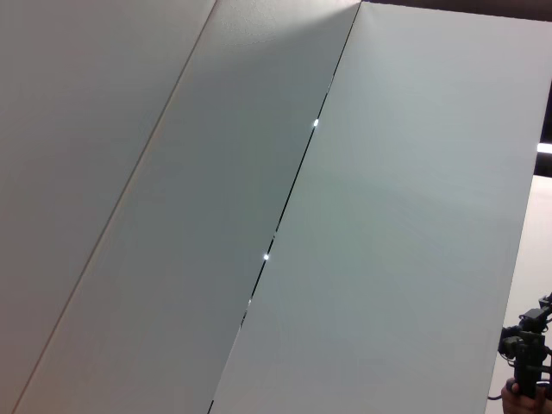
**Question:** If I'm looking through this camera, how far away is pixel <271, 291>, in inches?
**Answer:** 36.4 inches

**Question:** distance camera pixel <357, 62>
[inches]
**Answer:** 42.3 inches

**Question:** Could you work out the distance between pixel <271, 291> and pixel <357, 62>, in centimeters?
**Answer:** 50.2 centimeters

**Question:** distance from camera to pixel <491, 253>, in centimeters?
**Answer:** 86.6 centimeters

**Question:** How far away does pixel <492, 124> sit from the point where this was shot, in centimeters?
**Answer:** 95.4 centimeters

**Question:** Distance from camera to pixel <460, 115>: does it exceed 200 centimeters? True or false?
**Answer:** false

